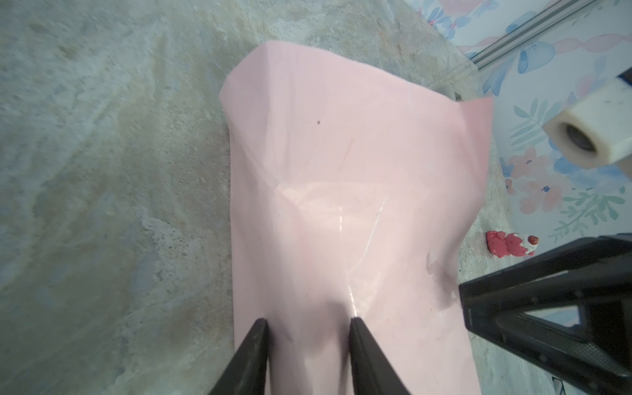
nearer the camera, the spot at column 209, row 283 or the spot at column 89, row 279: The spot at column 89, row 279.
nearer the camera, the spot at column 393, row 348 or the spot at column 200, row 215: The spot at column 393, row 348.
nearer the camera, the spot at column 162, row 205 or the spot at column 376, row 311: The spot at column 376, row 311.
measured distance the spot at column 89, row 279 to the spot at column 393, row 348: 0.151 m.
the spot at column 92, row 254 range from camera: 0.108 m.
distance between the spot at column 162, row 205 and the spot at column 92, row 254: 0.037 m.
